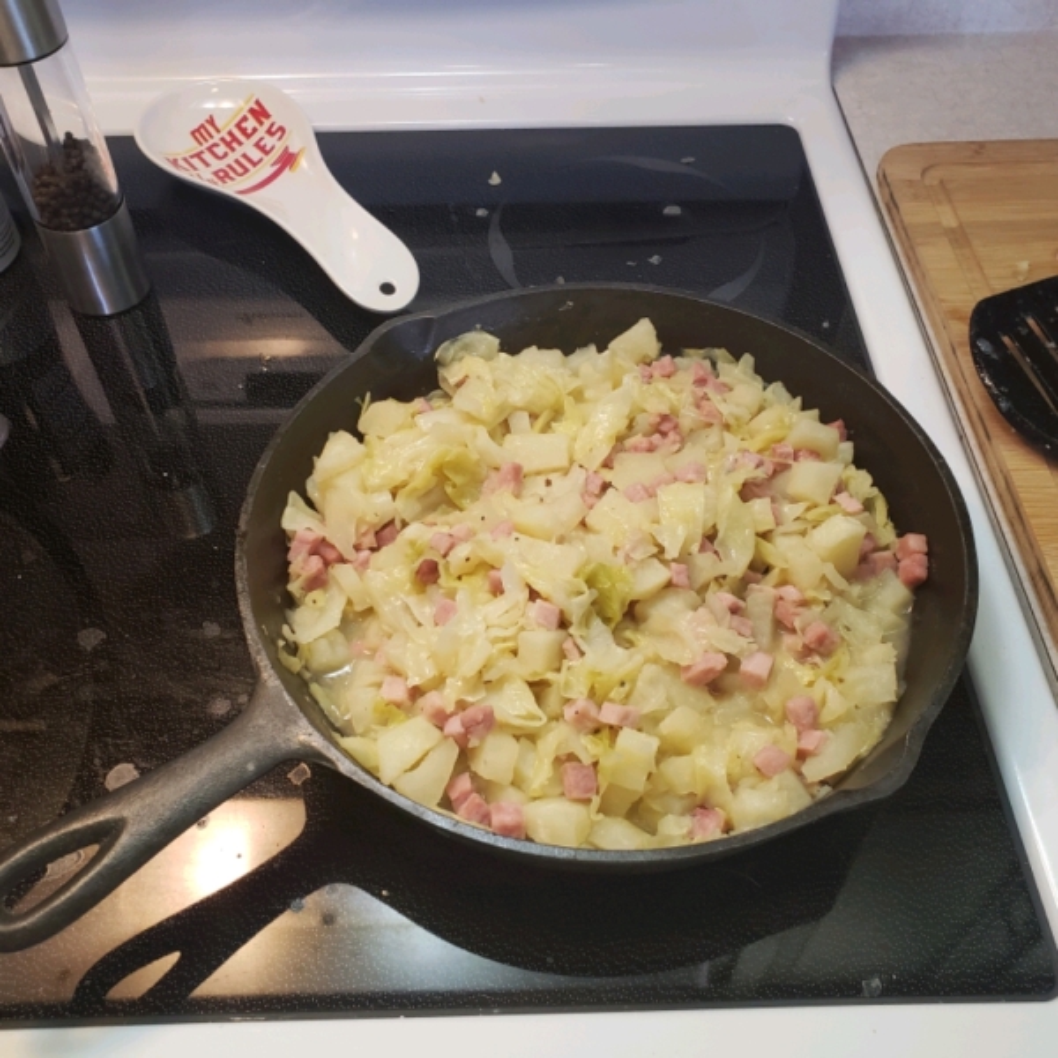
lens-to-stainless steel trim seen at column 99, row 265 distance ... 74.1cm.
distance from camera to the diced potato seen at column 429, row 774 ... 57.6cm.
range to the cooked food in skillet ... 61.0cm.
